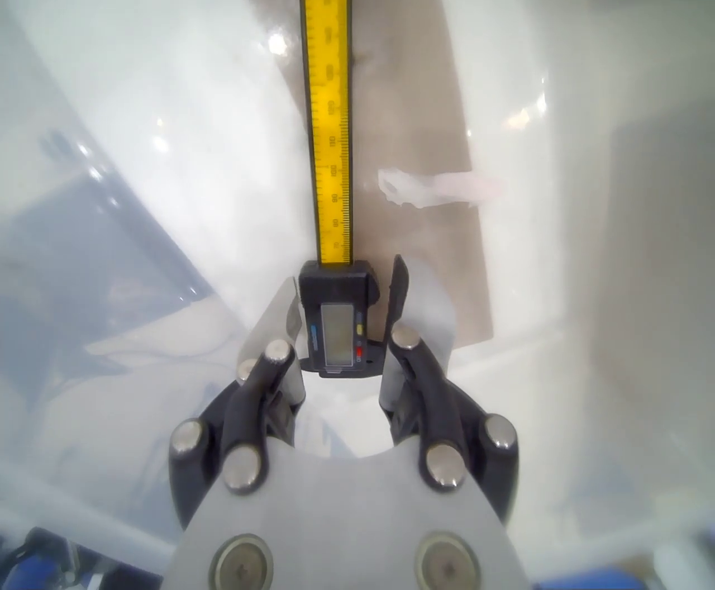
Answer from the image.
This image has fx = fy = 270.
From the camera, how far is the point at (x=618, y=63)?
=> 8 centimetres.
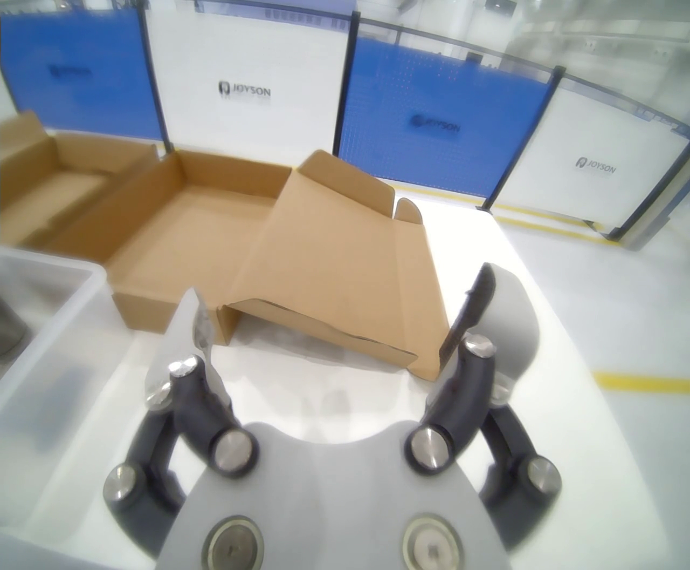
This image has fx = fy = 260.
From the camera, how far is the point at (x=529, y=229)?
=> 240 centimetres.
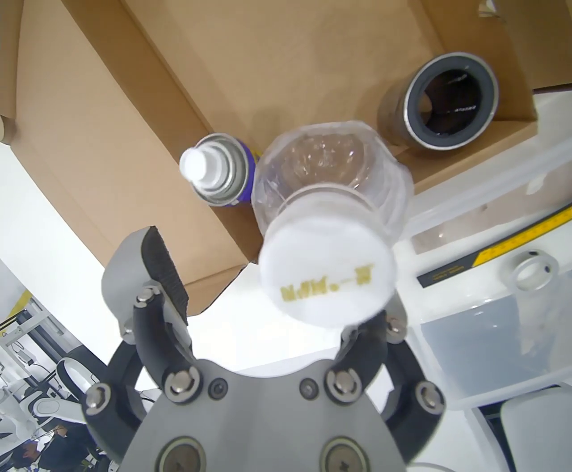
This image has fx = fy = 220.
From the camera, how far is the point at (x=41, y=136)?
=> 23 centimetres.
